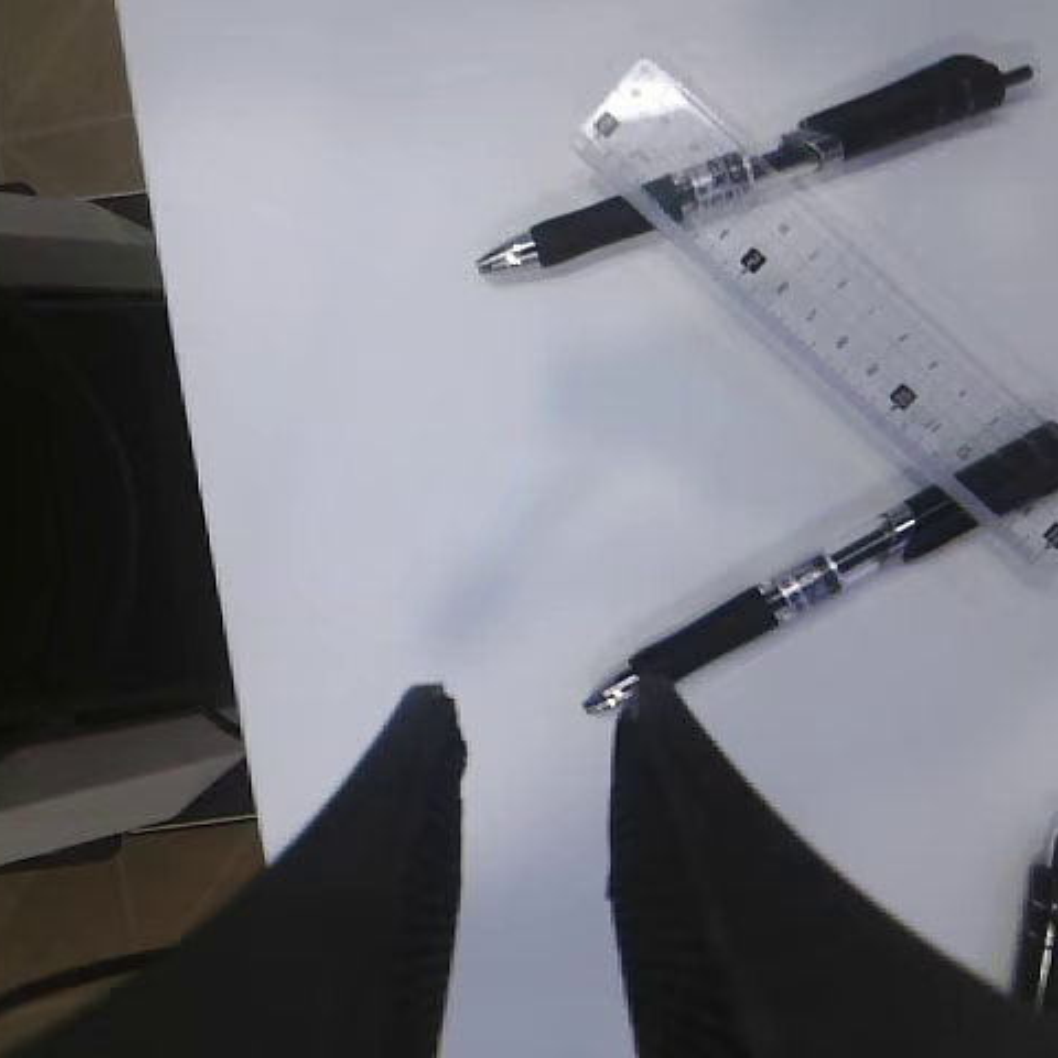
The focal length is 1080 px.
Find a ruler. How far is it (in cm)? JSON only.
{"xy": [825, 307], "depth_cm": 27.4}
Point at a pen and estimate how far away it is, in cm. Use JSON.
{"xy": [962, 87], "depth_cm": 27.5}
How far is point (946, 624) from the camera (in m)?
0.28
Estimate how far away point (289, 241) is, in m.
0.29
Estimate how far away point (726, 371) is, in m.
0.29
